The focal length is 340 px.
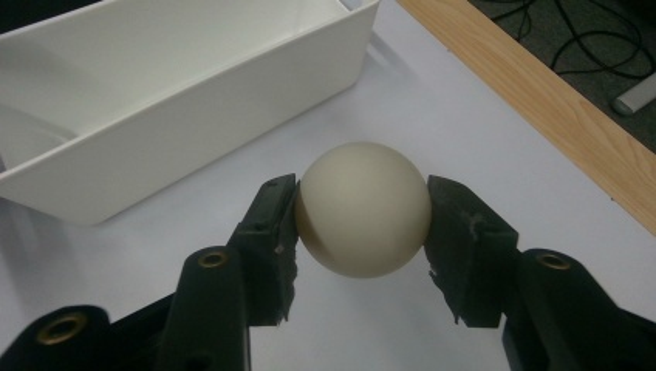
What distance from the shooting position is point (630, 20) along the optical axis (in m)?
1.292

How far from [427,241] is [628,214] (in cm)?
28.5

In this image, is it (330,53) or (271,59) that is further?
(330,53)

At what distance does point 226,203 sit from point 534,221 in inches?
9.71

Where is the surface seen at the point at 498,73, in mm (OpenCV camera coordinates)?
(184, -121, 356)

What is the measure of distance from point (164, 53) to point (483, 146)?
28.0cm

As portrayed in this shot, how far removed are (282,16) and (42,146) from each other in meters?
0.225

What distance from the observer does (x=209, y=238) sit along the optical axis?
0.252 meters

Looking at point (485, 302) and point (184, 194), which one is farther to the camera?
point (184, 194)

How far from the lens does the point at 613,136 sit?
32.9cm

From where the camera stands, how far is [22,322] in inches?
8.86

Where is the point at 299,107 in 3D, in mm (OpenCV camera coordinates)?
(-23, -66, 283)

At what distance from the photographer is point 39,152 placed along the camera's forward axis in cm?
24.8

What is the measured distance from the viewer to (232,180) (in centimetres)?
27.2

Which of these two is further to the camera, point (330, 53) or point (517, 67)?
point (517, 67)

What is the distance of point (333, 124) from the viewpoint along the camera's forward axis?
0.298 meters

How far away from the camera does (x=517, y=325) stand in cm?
6.6
